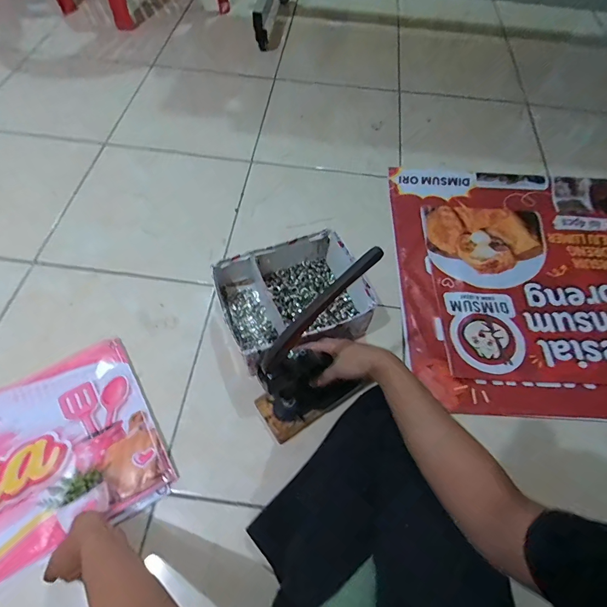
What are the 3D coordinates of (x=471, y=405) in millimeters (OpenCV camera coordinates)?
(312, 188, 699)

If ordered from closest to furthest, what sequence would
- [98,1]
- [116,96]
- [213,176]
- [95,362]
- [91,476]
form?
[91,476]
[95,362]
[213,176]
[116,96]
[98,1]

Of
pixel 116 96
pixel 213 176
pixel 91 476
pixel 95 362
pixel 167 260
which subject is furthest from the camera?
pixel 116 96

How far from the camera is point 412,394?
0.512 meters

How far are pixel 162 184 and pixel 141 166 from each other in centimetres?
10.3

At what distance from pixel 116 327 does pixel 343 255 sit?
47.2 cm

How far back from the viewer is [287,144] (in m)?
1.081

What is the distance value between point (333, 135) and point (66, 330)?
0.822 metres

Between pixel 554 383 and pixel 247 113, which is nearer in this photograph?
pixel 554 383

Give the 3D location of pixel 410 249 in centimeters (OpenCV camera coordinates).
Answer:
(24.9, -12.6, 88.2)

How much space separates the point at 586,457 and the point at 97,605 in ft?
2.509

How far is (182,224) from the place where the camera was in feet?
2.977

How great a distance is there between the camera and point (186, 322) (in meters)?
0.762

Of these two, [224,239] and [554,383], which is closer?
[554,383]

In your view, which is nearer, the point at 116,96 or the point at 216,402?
the point at 216,402

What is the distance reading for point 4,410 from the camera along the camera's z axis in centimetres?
66.2

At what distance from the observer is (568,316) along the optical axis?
0.801 meters

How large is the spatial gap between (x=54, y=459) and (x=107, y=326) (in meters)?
0.247

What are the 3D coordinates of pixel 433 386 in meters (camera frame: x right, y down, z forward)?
(0.245, 0.156, 0.711)

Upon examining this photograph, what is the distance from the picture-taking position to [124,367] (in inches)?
27.65

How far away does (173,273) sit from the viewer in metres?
0.846

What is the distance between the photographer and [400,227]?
913mm

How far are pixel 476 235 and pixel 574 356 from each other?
1.105ft
